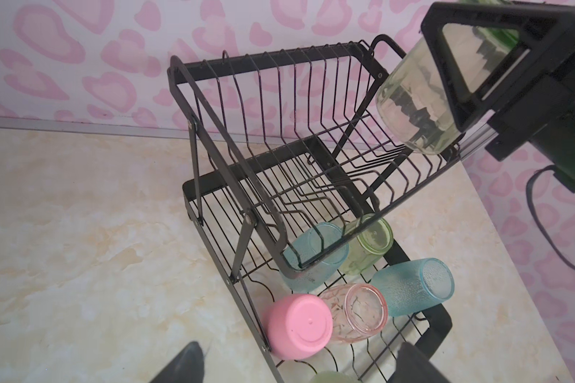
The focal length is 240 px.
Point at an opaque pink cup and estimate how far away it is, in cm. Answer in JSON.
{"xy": [298, 322], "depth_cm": 27.3}
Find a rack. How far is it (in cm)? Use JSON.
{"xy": [334, 173], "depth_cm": 49.9}
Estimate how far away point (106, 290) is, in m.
0.341
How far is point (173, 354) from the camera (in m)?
0.333
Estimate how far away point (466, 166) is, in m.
0.784
